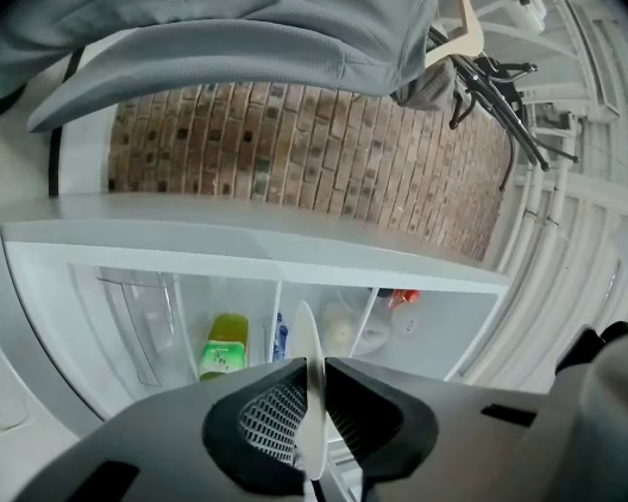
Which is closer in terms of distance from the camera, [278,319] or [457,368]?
[457,368]

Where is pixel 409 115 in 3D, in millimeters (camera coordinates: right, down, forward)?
(401, -588, 628)

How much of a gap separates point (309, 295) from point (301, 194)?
0.367m

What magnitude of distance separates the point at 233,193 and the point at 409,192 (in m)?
0.719

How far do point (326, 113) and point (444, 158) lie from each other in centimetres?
60.6

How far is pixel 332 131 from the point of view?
1.947 feet

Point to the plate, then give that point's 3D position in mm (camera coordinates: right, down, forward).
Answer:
(311, 376), at (-2, 78, 96)

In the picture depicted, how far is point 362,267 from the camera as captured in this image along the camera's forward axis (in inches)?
5.77

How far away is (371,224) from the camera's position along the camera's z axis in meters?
0.741

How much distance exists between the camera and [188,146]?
496mm

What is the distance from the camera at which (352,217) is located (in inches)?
28.04

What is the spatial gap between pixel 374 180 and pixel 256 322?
2.351ft

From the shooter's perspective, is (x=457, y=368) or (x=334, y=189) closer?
(x=457, y=368)

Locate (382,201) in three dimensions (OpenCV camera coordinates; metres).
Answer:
(0.285, -0.211, 0.721)

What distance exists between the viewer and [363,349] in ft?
1.708

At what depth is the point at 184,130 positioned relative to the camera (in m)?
0.474

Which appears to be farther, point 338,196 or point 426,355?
point 338,196

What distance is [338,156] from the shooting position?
62.6 centimetres
